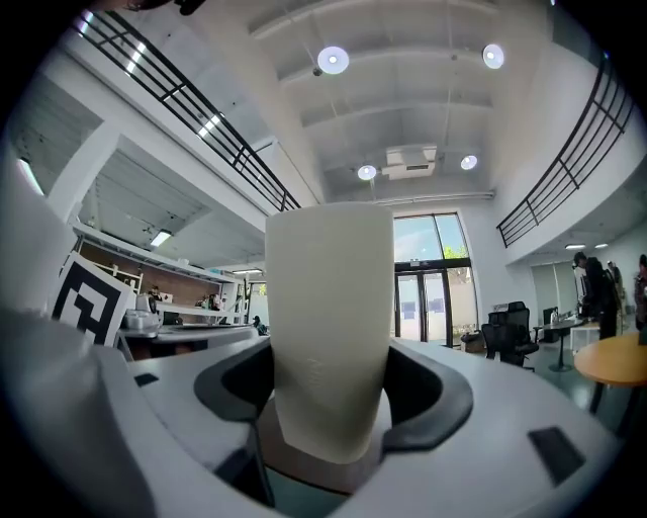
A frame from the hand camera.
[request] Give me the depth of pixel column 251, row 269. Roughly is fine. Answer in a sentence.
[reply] The camera is 4.4 meters from pixel column 251, row 269.
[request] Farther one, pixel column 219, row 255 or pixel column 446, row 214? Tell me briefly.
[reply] Pixel column 446, row 214, by depth.
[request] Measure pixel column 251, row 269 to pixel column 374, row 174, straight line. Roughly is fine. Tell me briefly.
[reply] ~4.7 meters
